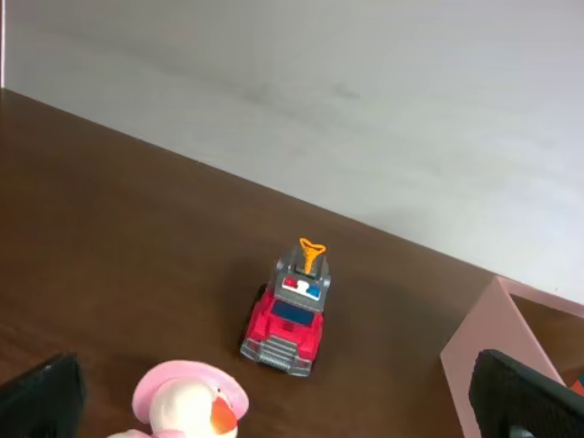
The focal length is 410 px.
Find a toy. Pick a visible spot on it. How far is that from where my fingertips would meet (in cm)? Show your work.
Where the fingertips would meet: pixel (276, 374), depth ≈ 9.5 cm
Toy: pixel (281, 341), depth ≈ 30.8 cm
Forward = object depth − fingertip depth = 30.8 − 9.5 = 21.3 cm
Right of the fingertips ≈ 0.2 cm
Down from the fingertips ≈ 5.0 cm
Distance = √(forward² + right² + down²) = √(21.3² + 0.2² + 5.0²) = 21.9 cm
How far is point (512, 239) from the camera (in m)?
0.602
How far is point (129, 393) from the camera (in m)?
0.273
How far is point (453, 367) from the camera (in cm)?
38.2
